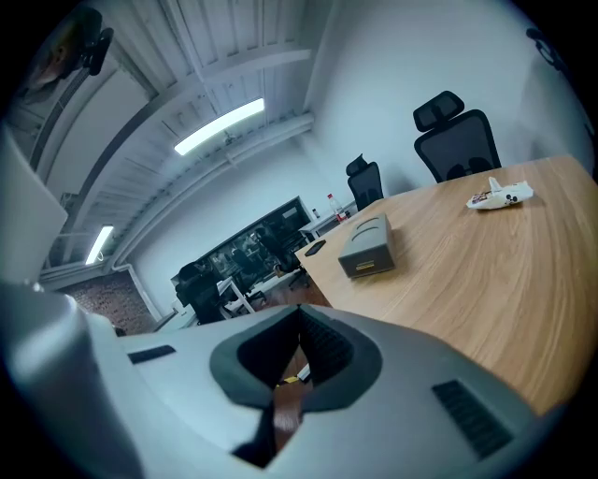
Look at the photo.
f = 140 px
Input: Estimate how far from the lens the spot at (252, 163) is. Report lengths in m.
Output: 2.7 m or so.
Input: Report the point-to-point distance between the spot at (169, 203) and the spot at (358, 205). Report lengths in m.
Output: Estimated: 3.1 m.
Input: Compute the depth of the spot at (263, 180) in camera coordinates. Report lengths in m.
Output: That's 2.8 m.
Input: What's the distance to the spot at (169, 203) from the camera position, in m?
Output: Roughly 2.0 m from the viewpoint.
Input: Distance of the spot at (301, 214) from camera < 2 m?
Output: no
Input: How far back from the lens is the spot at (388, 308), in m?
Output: The camera is 0.2 m from the spot at (388, 308).
